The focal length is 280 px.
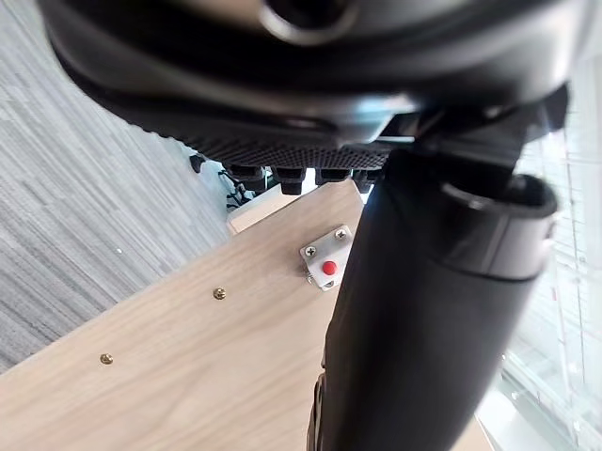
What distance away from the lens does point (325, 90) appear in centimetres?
4.2

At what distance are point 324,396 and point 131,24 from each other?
8.2 cm

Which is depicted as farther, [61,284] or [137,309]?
[61,284]

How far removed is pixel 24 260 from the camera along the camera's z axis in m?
0.839

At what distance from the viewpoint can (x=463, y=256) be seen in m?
0.042

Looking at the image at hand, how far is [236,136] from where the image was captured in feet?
0.173

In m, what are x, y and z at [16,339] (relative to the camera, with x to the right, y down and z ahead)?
(-0.763, 0.256, 0.702)

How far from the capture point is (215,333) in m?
0.186

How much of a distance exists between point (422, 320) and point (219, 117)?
4.9 centimetres

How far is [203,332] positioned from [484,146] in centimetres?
18.7

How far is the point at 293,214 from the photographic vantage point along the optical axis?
176 mm

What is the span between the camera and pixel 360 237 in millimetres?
60

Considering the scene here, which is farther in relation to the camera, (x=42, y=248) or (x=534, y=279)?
(x=42, y=248)

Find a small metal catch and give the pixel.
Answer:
[326, 258]

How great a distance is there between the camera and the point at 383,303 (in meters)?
0.051

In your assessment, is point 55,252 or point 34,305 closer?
point 34,305

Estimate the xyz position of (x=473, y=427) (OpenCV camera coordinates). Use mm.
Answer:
(132, 153, 225)
